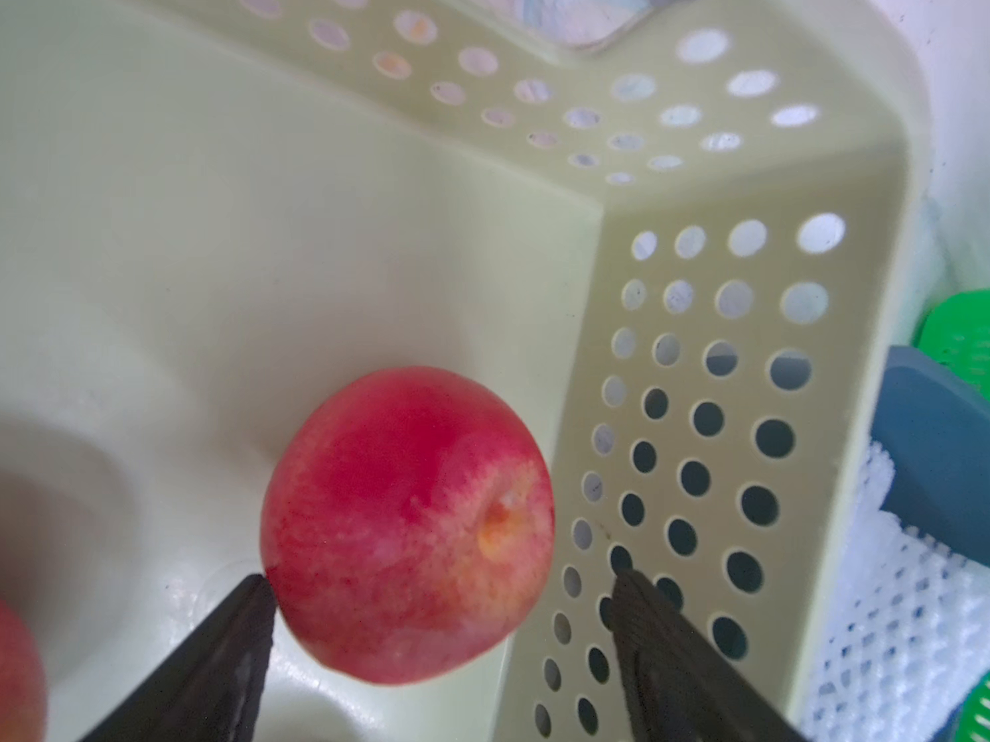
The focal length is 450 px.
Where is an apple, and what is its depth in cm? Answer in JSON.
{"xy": [409, 525], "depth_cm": 8.1}
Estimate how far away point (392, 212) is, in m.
0.128
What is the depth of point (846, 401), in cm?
9.0
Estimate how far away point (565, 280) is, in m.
0.153
